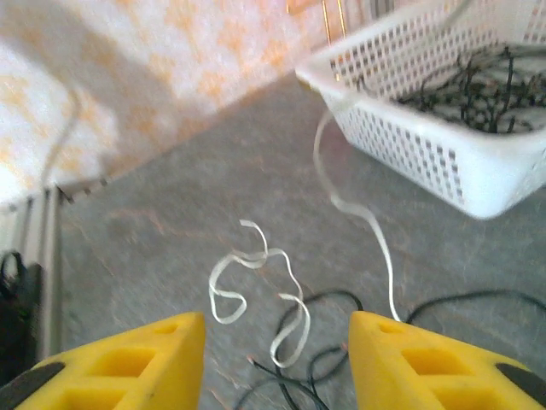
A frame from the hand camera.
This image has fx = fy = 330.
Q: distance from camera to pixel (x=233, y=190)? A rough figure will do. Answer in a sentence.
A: Looking through the camera, pixel (x=233, y=190) is about 408 mm away.
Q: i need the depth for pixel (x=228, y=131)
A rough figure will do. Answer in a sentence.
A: Pixel (x=228, y=131) sits 528 mm from the camera.
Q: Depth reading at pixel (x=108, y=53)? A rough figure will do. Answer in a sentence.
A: Pixel (x=108, y=53) sits 523 mm from the camera.
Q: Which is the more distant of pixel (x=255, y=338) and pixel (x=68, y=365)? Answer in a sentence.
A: Checking pixel (x=255, y=338) against pixel (x=68, y=365), the farther from the camera turns out to be pixel (x=255, y=338).
